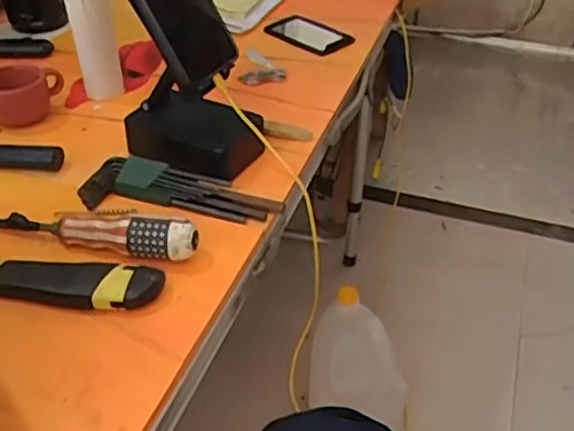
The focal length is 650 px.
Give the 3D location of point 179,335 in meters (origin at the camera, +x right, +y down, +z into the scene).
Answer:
(-0.075, 0.083, 0.448)

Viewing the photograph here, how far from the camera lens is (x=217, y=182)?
57.4 centimetres

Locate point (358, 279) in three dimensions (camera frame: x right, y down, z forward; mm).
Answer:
(137, 123, 1267)

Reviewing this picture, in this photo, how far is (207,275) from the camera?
1.655 feet

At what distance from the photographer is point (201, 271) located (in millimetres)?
507

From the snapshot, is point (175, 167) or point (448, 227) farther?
point (448, 227)

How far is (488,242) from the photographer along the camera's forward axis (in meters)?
1.363

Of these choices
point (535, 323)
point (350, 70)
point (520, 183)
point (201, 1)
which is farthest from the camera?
point (520, 183)

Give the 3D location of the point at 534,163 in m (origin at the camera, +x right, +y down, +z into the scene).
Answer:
(0.579, -0.122, 1.549)

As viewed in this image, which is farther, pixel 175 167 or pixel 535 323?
pixel 535 323

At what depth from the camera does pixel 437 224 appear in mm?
1397

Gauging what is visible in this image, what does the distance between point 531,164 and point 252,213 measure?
3.805ft

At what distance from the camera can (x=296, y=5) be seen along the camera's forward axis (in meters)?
0.962

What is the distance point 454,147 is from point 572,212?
292 mm

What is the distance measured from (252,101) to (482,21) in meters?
1.823

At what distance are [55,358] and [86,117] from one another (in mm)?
337

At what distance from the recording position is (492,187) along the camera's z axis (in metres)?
1.510

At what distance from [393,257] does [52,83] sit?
0.822 m

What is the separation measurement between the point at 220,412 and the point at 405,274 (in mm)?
475

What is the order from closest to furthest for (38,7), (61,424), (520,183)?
(61,424)
(38,7)
(520,183)

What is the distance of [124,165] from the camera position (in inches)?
23.33

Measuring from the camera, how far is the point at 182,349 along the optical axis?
1.446 ft

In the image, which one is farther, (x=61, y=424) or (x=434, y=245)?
(x=434, y=245)
